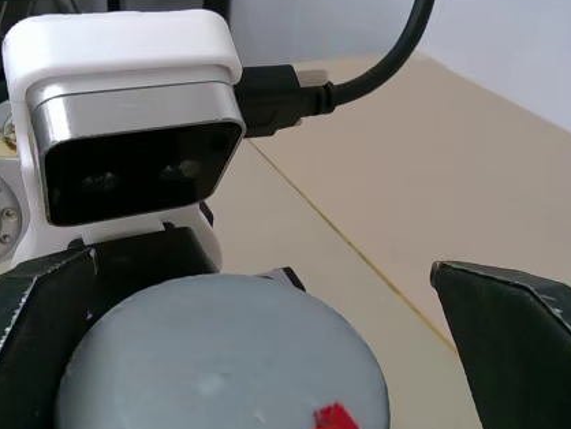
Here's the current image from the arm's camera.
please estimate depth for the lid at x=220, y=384 About 7.7 cm
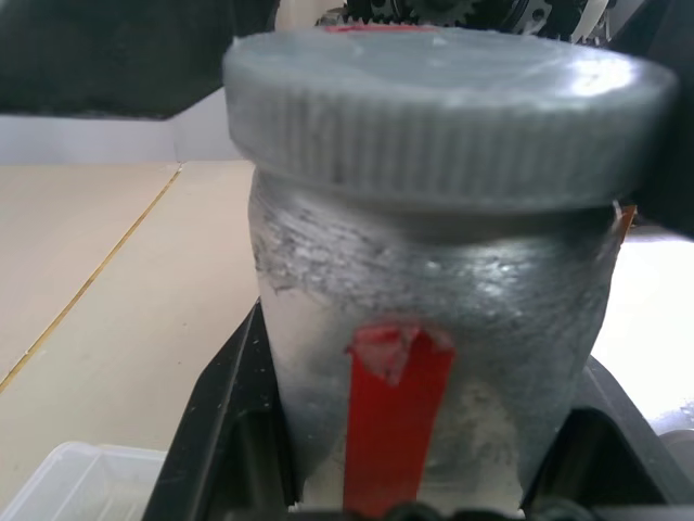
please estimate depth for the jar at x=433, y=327 About 5.6 cm
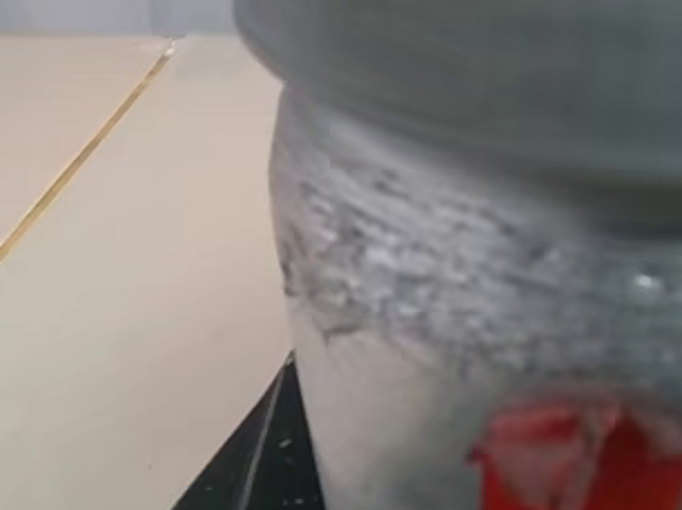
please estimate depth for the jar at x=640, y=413 About 5.3 cm
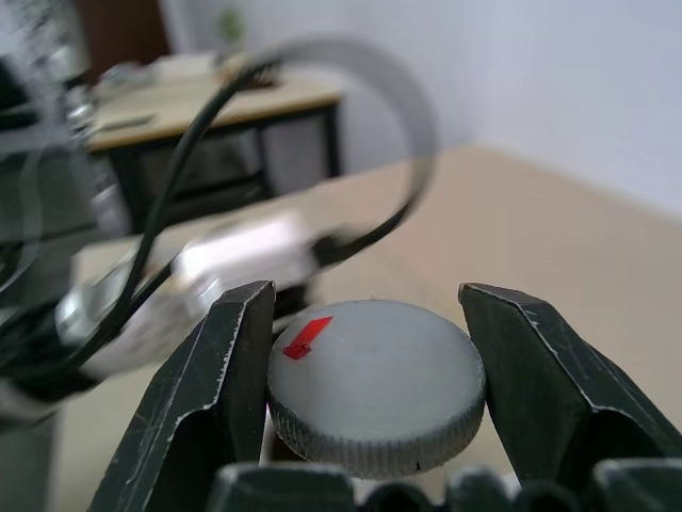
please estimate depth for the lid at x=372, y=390 About 8.4 cm
